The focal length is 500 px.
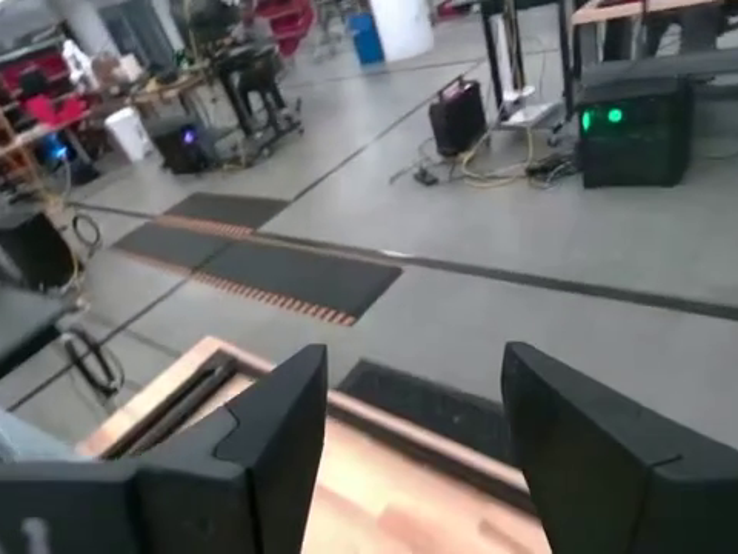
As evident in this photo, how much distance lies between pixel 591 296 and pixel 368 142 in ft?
10.44

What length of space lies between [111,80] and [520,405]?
6923 mm

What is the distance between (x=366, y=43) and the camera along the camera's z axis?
6.50 m

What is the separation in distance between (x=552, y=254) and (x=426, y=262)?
2.213 feet

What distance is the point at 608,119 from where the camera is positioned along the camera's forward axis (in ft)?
8.82

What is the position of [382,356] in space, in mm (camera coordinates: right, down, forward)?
(60, 362, 2285)

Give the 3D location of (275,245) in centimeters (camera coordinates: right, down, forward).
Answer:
(-66.8, -22.6, 360.0)

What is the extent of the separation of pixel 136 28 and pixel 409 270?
192.86 inches

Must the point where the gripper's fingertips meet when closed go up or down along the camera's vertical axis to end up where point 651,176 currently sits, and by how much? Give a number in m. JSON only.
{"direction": "up", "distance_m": 0.566}

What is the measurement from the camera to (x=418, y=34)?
6253mm

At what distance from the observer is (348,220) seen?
3.56 metres

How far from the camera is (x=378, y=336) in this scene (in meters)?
2.42

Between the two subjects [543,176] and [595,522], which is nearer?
[595,522]

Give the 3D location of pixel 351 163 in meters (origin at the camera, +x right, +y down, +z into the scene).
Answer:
(-0.159, -1.020, 4.528)

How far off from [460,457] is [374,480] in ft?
0.41

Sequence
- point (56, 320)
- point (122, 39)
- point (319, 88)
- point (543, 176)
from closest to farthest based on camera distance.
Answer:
1. point (56, 320)
2. point (543, 176)
3. point (122, 39)
4. point (319, 88)

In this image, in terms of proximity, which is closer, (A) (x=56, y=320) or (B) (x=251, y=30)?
(A) (x=56, y=320)

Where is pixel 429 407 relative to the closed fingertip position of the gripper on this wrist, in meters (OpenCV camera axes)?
(0.126, 0.272, 1.011)

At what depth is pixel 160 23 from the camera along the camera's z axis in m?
5.62

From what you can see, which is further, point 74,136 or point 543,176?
point 74,136

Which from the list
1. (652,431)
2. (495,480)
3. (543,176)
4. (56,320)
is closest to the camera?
(652,431)

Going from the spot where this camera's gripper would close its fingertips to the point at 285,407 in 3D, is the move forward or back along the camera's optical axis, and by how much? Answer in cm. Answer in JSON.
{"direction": "back", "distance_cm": 3.5}

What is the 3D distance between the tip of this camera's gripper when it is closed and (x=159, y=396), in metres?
1.01

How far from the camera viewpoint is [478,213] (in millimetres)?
3109

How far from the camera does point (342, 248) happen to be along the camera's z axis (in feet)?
10.73

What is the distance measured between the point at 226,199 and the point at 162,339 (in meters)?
2.05

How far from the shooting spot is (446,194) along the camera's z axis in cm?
344.4
